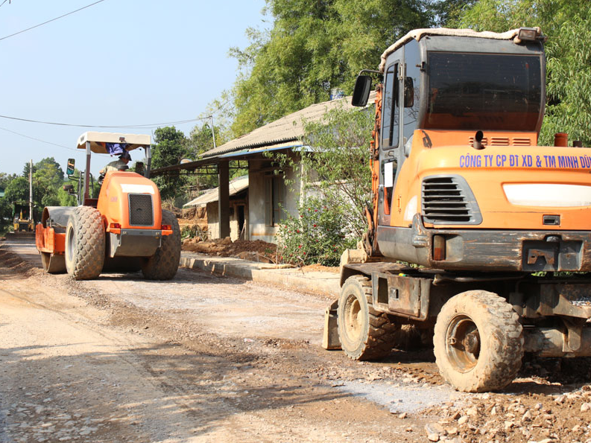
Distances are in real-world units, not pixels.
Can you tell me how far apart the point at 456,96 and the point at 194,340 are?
4.01 metres

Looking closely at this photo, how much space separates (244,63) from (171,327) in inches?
1234

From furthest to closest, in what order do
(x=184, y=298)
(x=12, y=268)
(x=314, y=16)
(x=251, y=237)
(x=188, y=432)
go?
(x=314, y=16) > (x=251, y=237) > (x=12, y=268) > (x=184, y=298) > (x=188, y=432)

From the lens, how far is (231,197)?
94.6ft

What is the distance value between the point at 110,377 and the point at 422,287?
2.81m

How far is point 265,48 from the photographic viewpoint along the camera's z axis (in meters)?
35.4

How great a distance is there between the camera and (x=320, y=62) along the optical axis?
104 feet

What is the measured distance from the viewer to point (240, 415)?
15.9ft

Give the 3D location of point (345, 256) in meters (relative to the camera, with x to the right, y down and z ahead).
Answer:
(0.55, 0.39, 7.44)

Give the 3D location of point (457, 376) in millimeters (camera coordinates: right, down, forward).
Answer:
(1291, 1237, 5361)

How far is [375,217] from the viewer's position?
6.88 metres

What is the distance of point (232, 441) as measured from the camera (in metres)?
4.31

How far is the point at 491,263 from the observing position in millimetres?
5079

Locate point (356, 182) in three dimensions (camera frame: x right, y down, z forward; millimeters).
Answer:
(1277, -825, 14081)

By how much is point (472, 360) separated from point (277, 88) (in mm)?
29964

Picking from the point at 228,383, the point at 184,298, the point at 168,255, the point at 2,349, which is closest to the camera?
the point at 228,383

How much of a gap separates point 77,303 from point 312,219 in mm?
6330

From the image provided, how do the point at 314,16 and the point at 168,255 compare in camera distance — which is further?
the point at 314,16

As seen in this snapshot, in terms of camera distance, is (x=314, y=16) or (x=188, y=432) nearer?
(x=188, y=432)

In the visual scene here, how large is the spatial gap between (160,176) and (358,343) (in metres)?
25.8

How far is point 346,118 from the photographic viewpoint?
13.8m

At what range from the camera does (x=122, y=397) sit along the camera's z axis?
5282 mm

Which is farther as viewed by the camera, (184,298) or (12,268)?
(12,268)
